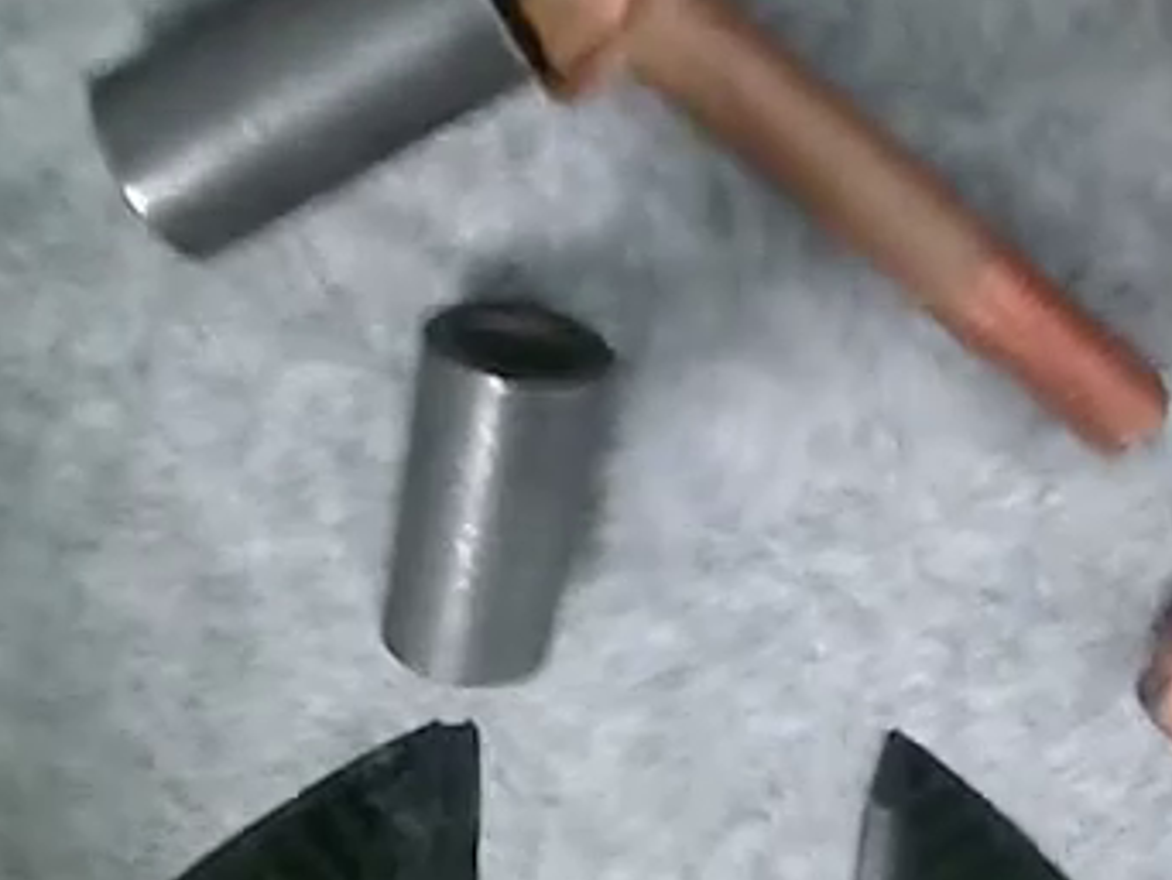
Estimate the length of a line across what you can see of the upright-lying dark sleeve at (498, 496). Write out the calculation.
Actual size ≈ 3.8 cm
Opposite edges: (470, 685), (528, 302)
Apparent size = sqrt((528 - 470)^2 + (685 - 302)^2) = 387 px
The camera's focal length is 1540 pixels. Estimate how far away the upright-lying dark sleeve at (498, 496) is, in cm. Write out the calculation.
Distance from the camera = focal length * actual size / apparent size = 1540 * 3.8 / 387 = 15.1 cm
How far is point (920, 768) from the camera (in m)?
0.128
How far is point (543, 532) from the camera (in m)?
0.146
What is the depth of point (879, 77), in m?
0.140
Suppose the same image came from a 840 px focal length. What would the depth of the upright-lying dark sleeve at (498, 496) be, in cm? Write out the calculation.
Distance from the camera = focal length * actual size / apparent size = 840 * 3.8 / 387 = 8.2 cm
